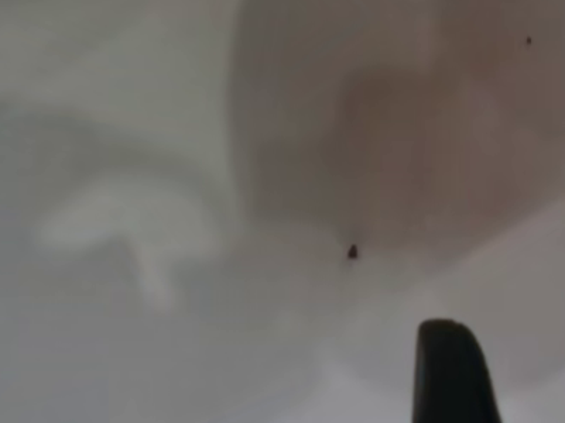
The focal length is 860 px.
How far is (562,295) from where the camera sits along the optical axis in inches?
12.60

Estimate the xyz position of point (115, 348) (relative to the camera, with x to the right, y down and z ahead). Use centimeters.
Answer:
(-4.8, 4.0, 25.4)

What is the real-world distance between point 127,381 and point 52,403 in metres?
0.021

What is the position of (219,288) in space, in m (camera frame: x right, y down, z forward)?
(-0.019, 0.024, 0.266)

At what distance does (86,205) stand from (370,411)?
0.115m

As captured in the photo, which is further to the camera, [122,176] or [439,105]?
[439,105]

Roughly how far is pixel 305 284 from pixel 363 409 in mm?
47

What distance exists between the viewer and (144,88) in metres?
0.257

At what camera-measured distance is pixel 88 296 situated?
251 millimetres

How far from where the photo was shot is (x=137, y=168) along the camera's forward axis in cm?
25.6

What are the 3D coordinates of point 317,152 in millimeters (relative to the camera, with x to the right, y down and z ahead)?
(11, -19, 280)

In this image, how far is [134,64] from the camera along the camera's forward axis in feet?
0.840

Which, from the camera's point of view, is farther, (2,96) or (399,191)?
(399,191)

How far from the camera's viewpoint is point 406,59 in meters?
0.293

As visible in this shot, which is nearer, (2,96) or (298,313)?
(2,96)

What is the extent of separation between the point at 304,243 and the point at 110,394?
0.075 m

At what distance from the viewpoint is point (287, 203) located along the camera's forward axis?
27.5 cm

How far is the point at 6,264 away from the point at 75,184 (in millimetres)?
29

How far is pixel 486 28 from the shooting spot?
30.5cm

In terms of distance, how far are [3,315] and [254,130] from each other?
0.300 feet

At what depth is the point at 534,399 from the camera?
0.314 m
